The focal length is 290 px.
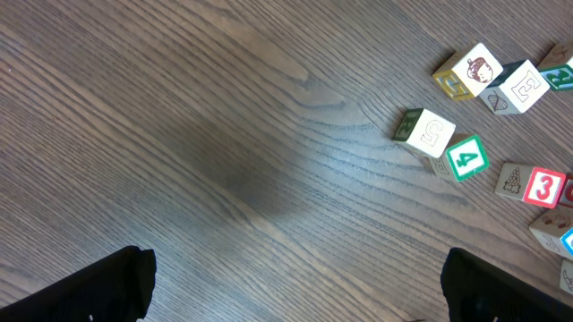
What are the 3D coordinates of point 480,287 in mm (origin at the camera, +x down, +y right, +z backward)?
(31, 48, -71)

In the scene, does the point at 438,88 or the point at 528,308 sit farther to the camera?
the point at 438,88

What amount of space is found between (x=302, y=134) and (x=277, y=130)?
21mm

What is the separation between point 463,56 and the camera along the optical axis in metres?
0.222

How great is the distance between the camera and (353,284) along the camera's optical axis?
26.8 cm

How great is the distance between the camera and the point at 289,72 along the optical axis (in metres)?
0.244

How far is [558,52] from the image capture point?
0.799 ft

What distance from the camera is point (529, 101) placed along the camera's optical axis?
22.7 cm

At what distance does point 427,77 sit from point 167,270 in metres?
0.284

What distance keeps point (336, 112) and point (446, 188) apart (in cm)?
12.3

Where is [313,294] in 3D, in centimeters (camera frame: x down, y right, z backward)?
(12.3, 2.4, -26.7)

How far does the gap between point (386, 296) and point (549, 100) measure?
232 millimetres

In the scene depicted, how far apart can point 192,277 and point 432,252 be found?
22.2 centimetres

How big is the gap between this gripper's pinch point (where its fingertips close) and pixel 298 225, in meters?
0.166

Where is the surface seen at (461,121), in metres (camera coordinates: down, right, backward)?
(-0.036, 0.155, -0.257)

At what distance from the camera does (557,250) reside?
0.258m

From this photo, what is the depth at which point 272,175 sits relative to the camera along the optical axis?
0.253 metres

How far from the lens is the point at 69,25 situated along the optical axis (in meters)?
0.230

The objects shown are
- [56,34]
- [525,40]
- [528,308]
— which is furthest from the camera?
[525,40]

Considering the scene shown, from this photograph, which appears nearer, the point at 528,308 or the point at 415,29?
the point at 528,308

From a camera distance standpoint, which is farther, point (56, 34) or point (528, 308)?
point (56, 34)

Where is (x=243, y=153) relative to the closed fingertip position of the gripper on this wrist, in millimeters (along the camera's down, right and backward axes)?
(-41, -36, -154)

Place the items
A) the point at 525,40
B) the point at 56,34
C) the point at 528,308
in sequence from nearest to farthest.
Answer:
the point at 528,308 < the point at 56,34 < the point at 525,40

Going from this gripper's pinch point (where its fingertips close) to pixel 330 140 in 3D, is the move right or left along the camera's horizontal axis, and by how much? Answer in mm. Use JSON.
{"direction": "right", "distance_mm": 39}

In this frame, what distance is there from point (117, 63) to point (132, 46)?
0.019 m

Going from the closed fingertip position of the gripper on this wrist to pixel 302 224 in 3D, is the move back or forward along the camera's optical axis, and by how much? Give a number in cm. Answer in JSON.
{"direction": "forward", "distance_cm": 16.4}

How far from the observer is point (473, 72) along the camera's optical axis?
0.728ft
